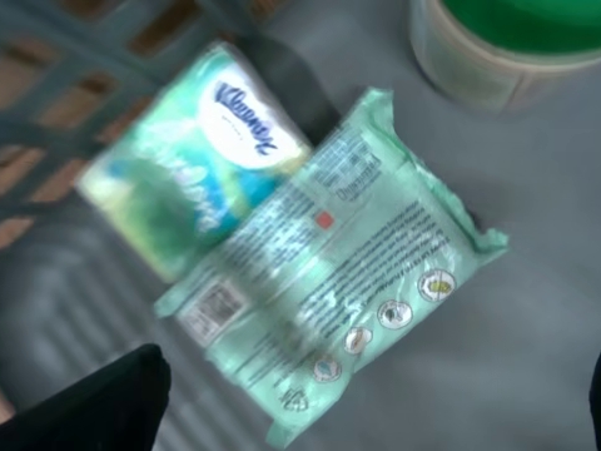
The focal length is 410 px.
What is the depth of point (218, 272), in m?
0.150
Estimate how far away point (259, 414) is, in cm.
18.1
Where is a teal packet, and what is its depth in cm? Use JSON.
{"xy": [213, 148], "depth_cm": 14.3}
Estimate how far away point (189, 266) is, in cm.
15.3
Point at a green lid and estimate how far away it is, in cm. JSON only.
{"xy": [545, 26], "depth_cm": 8.5}
